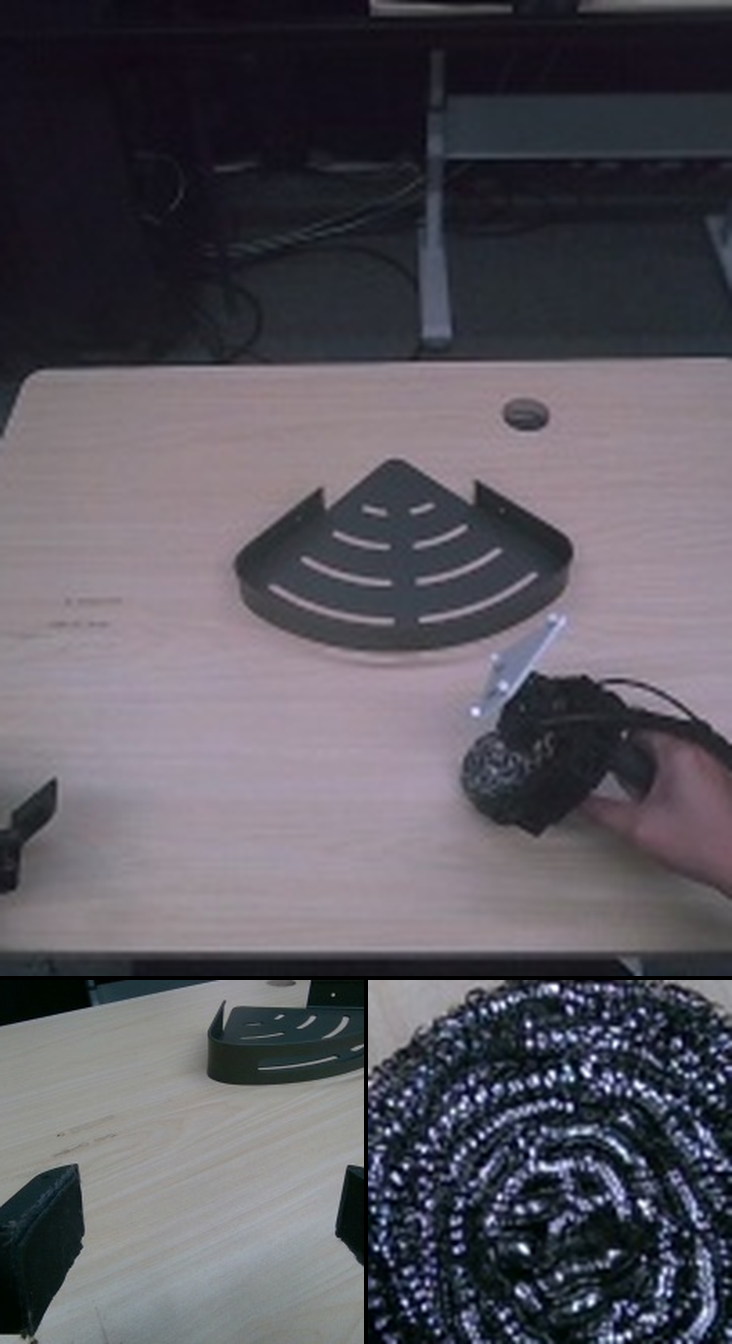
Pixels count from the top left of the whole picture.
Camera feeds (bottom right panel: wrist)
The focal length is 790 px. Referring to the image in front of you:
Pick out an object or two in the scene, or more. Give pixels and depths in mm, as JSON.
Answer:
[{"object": "silver-grey steel scourer", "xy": [604, 1259], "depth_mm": 76}]

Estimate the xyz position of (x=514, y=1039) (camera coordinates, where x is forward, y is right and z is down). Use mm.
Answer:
(76, -4, -12)

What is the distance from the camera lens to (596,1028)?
0.076 m

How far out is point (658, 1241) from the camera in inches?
2.99

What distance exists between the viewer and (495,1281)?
0.076 meters

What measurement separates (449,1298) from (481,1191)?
0.036ft

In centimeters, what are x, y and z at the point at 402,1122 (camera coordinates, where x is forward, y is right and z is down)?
(7.7, -1.5, -0.4)

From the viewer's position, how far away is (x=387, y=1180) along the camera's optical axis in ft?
0.254

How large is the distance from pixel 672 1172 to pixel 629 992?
0.70 inches

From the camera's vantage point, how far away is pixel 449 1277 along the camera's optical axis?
76 mm

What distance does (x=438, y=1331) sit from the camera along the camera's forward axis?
76 millimetres

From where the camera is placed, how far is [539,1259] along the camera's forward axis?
7.6 centimetres

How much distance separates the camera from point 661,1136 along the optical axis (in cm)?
7.6
